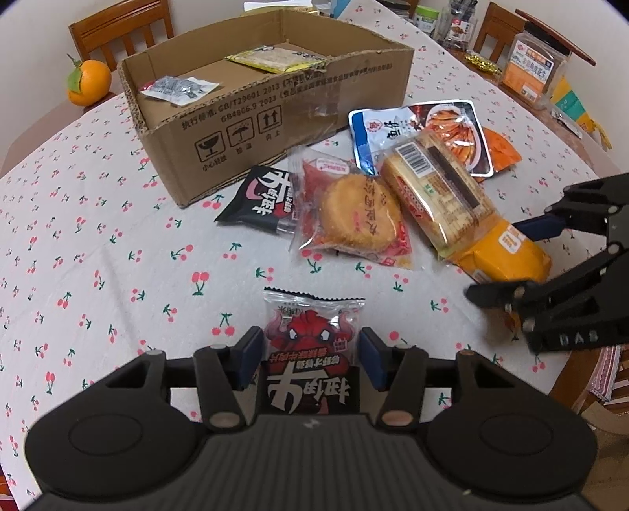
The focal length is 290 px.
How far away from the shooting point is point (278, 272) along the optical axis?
0.615 ft

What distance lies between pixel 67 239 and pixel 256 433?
0.26 metres

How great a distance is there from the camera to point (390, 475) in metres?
0.04

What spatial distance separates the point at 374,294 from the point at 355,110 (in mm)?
171

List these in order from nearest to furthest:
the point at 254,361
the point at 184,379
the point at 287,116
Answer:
the point at 184,379
the point at 254,361
the point at 287,116

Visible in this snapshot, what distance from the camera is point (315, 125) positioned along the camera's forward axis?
22.9 cm

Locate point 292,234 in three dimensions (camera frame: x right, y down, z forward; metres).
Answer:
(-0.012, -0.019, 0.190)

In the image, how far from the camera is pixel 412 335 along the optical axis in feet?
0.55

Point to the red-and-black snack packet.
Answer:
(313,334)

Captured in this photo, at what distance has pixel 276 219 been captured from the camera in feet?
0.62

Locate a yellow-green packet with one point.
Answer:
(275, 59)

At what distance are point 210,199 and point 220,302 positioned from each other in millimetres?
87

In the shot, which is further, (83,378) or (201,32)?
(201,32)

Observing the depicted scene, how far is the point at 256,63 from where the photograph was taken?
294mm

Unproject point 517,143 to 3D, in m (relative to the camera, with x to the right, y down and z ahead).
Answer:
(0.260, -0.152, 0.277)

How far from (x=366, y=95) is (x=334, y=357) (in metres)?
0.23

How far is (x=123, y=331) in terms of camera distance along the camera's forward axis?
0.16 meters

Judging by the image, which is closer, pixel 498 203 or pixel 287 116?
pixel 287 116

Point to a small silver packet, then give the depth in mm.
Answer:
(179, 89), 259 mm

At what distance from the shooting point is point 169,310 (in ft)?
0.57

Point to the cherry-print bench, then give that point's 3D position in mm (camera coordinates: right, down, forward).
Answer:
[118,256], at (-148, -6, 191)
